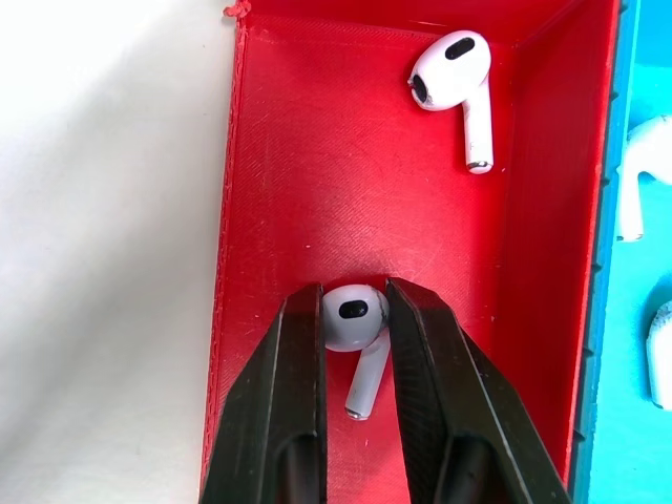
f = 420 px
From pixel [589, 48] to the red tray at pixel [273, 156] it is 74 millimeters.
Relative to the camera, pixel [552, 396] sits at a depth of 89 millimeters.
Relative to the camera, the red tray at pixel [273, 156] sits at a depth of 106 millimeters.
The earbud at pixel [349, 317] appears at a camera distance of 94 millimeters.
From where the picture was taken, pixel [66, 45] is about 104 millimeters away.
The depth of pixel [33, 41] is 103 millimeters.
